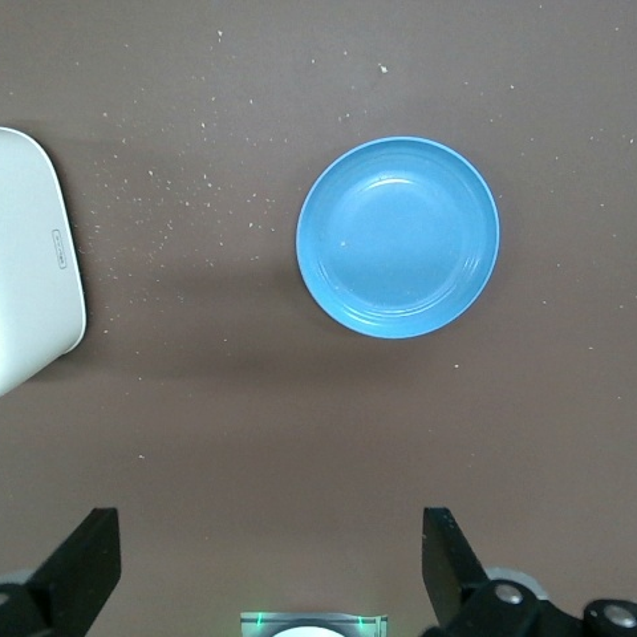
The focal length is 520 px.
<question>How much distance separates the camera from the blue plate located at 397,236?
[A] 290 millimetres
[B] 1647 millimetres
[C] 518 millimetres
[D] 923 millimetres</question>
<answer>[C]</answer>
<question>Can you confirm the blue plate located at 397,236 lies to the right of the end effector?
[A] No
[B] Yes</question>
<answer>[B]</answer>
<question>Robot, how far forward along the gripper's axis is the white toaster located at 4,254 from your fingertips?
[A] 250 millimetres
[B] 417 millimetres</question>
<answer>[A]</answer>
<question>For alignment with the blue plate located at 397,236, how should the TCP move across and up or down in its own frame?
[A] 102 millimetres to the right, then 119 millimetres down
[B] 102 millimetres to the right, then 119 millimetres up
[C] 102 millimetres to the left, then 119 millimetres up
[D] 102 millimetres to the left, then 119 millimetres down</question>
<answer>[B]</answer>
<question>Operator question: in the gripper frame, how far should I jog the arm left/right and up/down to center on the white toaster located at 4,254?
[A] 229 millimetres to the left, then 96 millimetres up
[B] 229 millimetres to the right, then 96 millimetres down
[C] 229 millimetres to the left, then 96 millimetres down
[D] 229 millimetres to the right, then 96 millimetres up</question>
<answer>[A]</answer>
